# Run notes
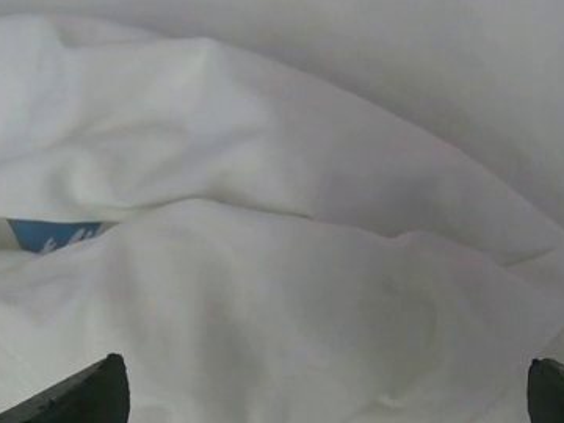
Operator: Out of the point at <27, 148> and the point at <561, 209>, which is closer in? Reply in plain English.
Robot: Between the point at <561, 209> and the point at <27, 148>, the nearer to the camera turns out to be the point at <561, 209>.
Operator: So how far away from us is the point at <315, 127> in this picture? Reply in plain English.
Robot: The point at <315, 127> lies at roughly 7.8 inches from the camera.
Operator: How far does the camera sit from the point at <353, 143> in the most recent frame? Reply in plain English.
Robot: The point at <353, 143> in the most recent frame appears at a camera distance of 7.8 inches.
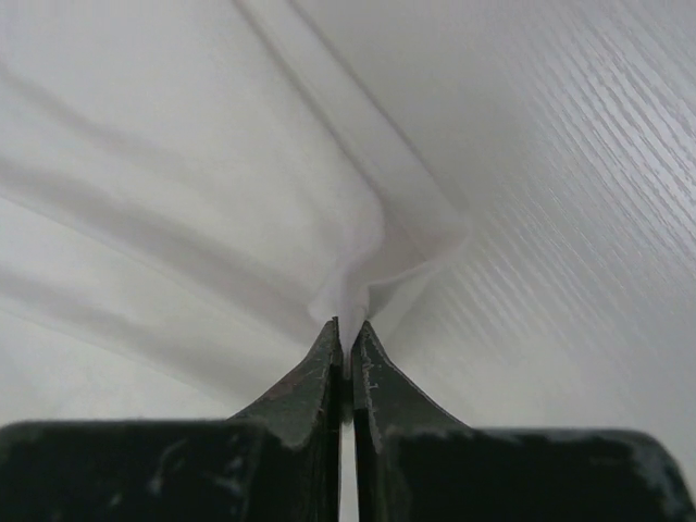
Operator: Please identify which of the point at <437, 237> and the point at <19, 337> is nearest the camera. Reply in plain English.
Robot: Out of the point at <437, 237> and the point at <19, 337>, closest to the camera is the point at <437, 237>.
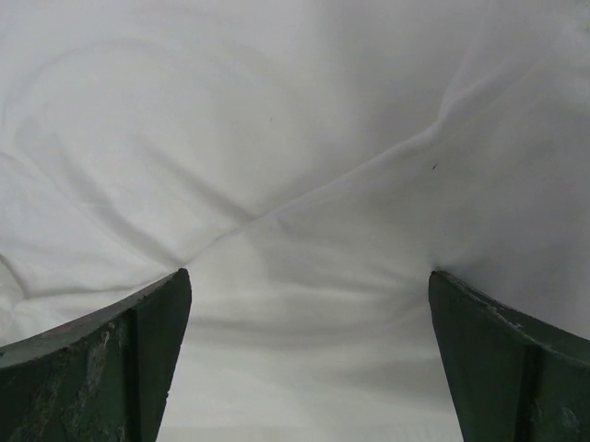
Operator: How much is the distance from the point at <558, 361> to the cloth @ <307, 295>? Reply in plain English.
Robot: The vector from the point at <558, 361> to the cloth @ <307, 295> has a length of 4.8 inches.
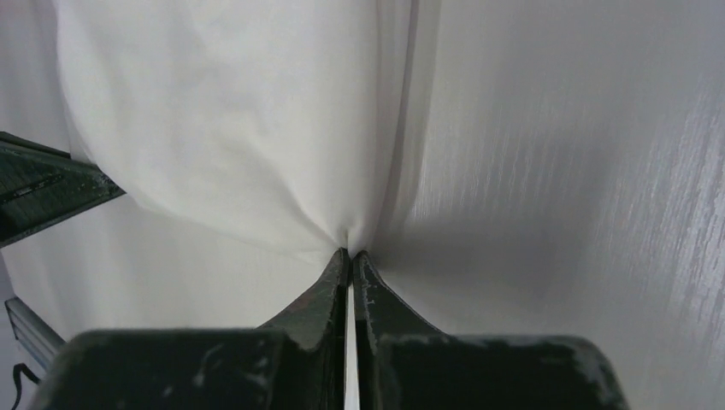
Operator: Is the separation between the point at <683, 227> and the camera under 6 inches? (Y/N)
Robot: Y
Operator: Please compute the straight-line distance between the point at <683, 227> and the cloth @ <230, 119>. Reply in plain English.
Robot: A string stretched from the point at <683, 227> to the cloth @ <230, 119> would measure 6.4 inches.
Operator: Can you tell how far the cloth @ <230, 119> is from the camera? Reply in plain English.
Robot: The depth at the cloth @ <230, 119> is 6.5 inches.
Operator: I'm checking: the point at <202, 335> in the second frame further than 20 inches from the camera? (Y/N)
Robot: N
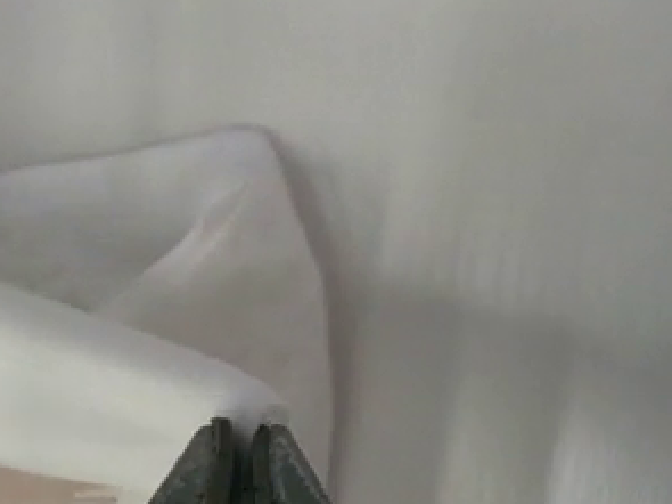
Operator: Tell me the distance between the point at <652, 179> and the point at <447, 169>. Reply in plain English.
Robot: The straight-line distance between the point at <652, 179> and the point at <447, 169> is 1.5 inches.
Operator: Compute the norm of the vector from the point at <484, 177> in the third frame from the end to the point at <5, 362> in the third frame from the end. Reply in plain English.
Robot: A straight line from the point at <484, 177> in the third frame from the end to the point at <5, 362> in the third frame from the end would be 5.3 inches long.
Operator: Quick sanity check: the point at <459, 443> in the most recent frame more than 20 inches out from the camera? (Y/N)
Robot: N
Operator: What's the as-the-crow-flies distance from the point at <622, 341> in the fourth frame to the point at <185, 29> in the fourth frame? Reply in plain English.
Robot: The point at <622, 341> in the fourth frame and the point at <185, 29> in the fourth frame are 8.1 inches apart.
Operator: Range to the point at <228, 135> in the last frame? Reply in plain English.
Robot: The camera is separated from the point at <228, 135> in the last frame by 8.4 inches.
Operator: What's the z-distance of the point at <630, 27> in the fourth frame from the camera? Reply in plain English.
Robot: From the lens, the point at <630, 27> in the fourth frame is about 3.4 inches away.
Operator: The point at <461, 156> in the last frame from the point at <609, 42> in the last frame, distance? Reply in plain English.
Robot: distance from the point at <461, 156> in the last frame to the point at <609, 42> in the last frame is roughly 1.2 inches
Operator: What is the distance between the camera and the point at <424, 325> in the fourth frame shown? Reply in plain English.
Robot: The point at <424, 325> in the fourth frame shown sits 3.0 inches from the camera.
